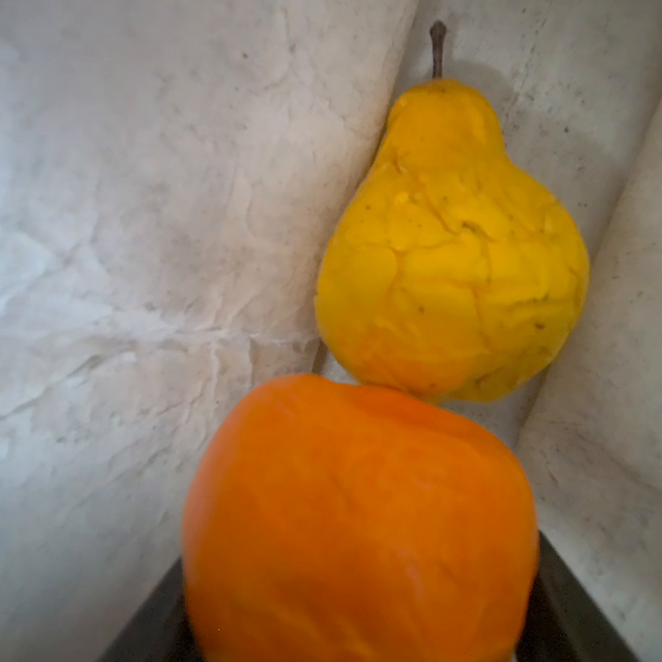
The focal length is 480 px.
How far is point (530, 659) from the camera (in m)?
0.063
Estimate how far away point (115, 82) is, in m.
0.076
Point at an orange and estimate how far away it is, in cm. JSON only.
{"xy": [364, 529], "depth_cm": 6.2}
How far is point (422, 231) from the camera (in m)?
0.091
